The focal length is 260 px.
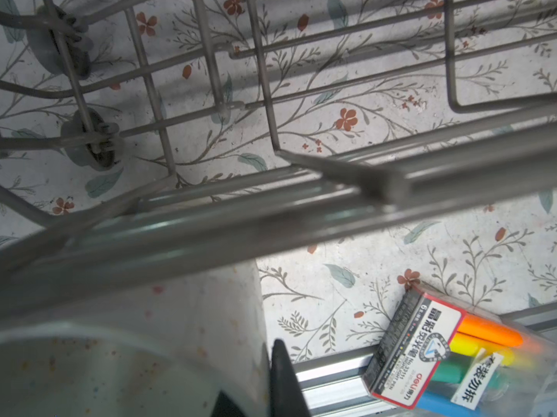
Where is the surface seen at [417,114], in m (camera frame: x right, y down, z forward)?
(0.099, -0.064, 0.196)

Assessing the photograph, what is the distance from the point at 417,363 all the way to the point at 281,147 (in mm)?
194

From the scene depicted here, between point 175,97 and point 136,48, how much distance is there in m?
0.04

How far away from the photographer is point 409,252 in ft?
0.72

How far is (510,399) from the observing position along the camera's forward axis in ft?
0.78

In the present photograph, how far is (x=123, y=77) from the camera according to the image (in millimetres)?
165

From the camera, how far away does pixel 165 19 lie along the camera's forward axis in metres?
0.16

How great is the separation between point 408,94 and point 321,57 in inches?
2.65

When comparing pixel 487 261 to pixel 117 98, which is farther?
pixel 487 261

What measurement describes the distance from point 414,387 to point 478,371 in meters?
0.05

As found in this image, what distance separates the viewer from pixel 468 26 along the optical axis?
0.19m

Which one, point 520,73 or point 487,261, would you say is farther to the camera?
point 487,261

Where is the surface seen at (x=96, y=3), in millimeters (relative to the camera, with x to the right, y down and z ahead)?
(-115, -121, 154)

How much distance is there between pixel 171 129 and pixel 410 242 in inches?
7.84

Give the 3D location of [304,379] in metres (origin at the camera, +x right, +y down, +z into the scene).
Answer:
(0.022, 0.141, 0.233)

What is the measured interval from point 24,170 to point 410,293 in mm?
303

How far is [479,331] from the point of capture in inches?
8.68

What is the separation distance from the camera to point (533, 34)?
195 millimetres

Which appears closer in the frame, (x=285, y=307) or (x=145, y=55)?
(x=145, y=55)

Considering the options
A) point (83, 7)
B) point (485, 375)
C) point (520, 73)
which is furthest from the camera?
point (485, 375)

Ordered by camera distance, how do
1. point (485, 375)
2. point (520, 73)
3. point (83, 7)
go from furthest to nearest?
point (485, 375) > point (520, 73) > point (83, 7)

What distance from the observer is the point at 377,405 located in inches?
9.68

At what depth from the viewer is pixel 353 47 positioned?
0.18 metres
